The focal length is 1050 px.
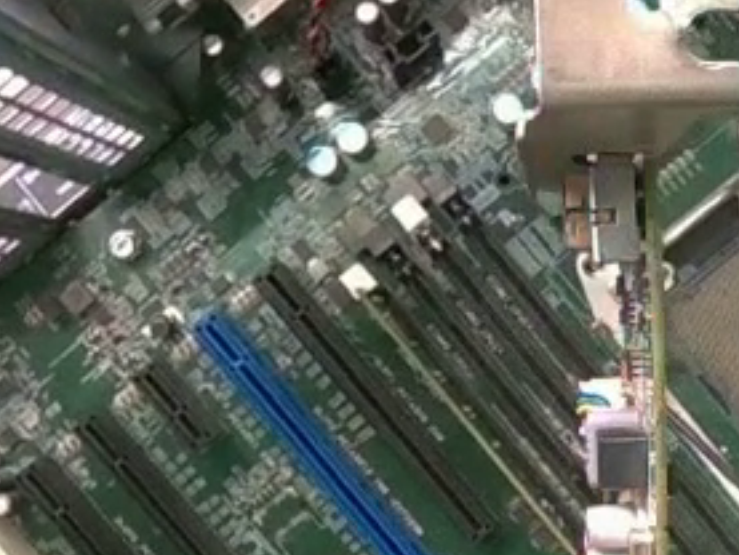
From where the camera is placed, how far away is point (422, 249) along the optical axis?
276mm

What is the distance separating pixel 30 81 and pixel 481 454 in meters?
0.139

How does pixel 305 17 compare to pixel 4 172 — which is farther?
pixel 305 17

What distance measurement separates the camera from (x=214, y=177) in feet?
0.953

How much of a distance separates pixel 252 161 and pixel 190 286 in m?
0.037

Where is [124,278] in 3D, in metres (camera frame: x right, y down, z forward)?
(-0.063, 0.001, 0.293)

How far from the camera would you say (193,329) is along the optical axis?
0.927 feet

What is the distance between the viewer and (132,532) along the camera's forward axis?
0.290m

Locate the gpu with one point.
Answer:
[646, 404]

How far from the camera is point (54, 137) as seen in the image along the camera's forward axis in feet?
0.804

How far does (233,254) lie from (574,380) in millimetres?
96

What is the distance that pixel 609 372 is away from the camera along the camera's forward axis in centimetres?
27.2

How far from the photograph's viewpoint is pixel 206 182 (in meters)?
0.291

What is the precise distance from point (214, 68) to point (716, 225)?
5.43 inches

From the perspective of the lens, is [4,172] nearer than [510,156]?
Yes

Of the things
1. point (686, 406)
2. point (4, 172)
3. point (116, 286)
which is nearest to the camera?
point (4, 172)

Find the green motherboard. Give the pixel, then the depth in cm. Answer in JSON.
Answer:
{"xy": [233, 273], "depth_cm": 28.9}

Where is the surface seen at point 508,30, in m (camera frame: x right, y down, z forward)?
(0.037, -0.064, 0.281)

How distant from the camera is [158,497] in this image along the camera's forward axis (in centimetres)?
28.6
